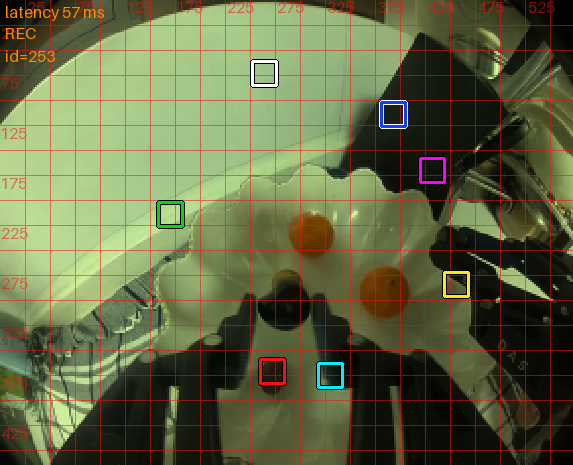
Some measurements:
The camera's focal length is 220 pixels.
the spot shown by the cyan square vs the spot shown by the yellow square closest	The spot shown by the cyan square
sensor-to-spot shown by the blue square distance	182 millimetres
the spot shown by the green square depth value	219 millimetres
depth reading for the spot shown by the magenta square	177 millimetres
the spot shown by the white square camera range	173 millimetres
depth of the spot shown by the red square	152 millimetres
